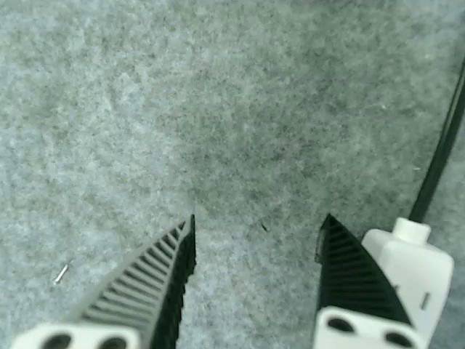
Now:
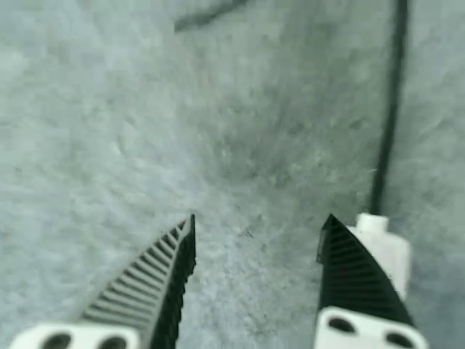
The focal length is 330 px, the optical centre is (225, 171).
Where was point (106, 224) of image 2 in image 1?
[88, 197]
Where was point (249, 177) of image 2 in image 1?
[272, 160]
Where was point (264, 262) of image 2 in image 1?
[275, 258]
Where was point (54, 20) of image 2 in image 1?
out of view
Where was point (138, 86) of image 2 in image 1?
[142, 24]
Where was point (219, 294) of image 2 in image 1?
[218, 290]
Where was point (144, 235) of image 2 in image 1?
[134, 215]
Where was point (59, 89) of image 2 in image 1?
[37, 17]
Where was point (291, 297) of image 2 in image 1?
[301, 300]
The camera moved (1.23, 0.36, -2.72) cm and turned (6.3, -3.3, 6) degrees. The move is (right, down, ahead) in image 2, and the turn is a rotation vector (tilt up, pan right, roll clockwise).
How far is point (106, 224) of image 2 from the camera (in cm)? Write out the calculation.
Same point in image 1: (88, 197)
Lens distortion: small
Without the rotation = (88, 197) rotated by (-6.3, 3.3, -6) degrees = (113, 246)
Disparity in y = 246 − 224 = 22 px
Pixels from centre = 246 − 171 = 75 px
Depth = (focal length × move down − pixels from centre × move ahead) ÷ disparity = (330 × 0.36 − 75 × (-2.72)) ÷ 22 = (118.8 − (-204)) ÷ 22 = 322.8 ÷ 22 = 14.7 cm
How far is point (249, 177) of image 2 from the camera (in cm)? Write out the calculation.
Same point in image 1: (272, 160)
Lens distortion: small
Without the rotation = (272, 160) rotated by (-6.3, 3.3, -6) degrees = (292, 190)
Disparity in x = 292 − 249 = 43 px
Pixels from centre = 292 − 225 = 67 px
Depth = (focal length × move right − pixels from centre × move ahead) ÷ disparity = (330 × 1.23 − 67 × (-2.72)) ÷ 43 = (405.9 − (-182.24)) ÷ 43 = 588.14 ÷ 43 = 13.7 cm
